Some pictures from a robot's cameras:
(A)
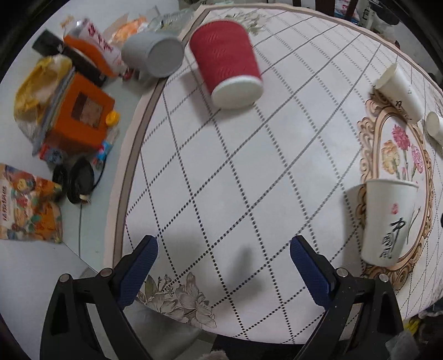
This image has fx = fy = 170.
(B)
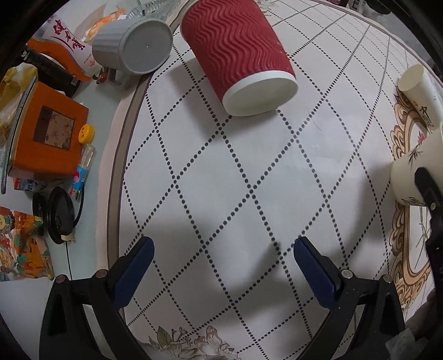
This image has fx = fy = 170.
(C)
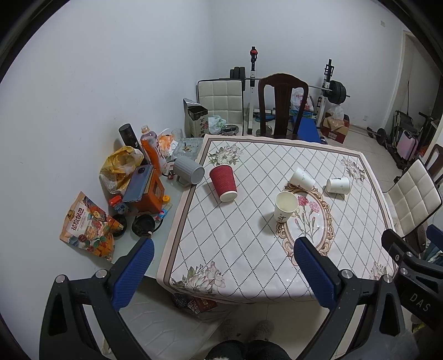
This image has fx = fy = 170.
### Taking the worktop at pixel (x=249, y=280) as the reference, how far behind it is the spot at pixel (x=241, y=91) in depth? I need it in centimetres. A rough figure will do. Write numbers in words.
Eighty-seven centimetres.

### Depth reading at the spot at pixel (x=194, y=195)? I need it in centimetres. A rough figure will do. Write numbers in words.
Sixty-two centimetres.

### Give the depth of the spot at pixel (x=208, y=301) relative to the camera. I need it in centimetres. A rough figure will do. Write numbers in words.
Sixty-one centimetres.

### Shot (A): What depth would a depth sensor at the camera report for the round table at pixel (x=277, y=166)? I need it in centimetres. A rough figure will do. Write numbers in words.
Eighteen centimetres.

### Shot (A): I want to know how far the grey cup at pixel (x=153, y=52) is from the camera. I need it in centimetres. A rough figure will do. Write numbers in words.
Eighteen centimetres.

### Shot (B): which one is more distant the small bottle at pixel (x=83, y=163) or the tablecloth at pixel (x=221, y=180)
The small bottle.

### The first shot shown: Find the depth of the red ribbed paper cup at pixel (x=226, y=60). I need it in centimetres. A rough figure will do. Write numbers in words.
Fifteen centimetres.

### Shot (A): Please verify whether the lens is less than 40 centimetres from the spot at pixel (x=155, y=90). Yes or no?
Yes.

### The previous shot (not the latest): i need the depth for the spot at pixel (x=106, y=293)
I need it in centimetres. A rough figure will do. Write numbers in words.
Five centimetres.

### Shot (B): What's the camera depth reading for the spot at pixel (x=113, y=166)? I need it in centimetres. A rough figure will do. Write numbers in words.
Seventeen centimetres.

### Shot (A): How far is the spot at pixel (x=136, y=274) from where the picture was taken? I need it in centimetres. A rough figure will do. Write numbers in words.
Eight centimetres.

